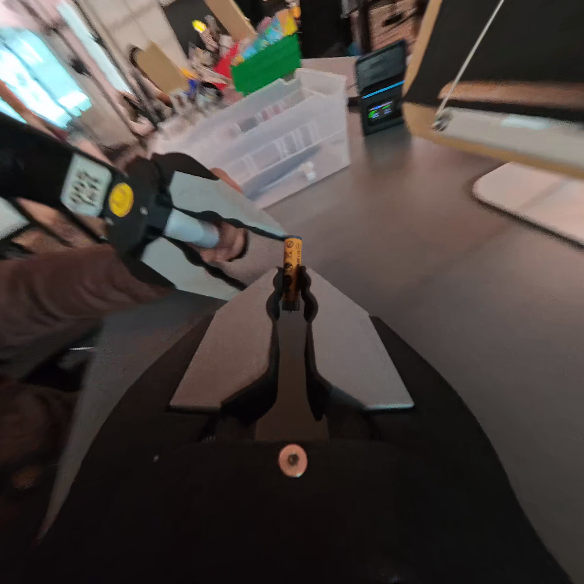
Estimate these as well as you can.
Going straight from the dark counter located at (426, 268) to the small orange-and-black battery located at (292, 274) covers 0.136 m.
The z-distance from the camera to point (353, 27) is 3.317 m.
From where the picture was taken, the small orange-and-black battery located at (292, 274) is about 0.140 m away.
The Euclidean distance from point (353, 27) to point (505, 393) measures 4.878 m.
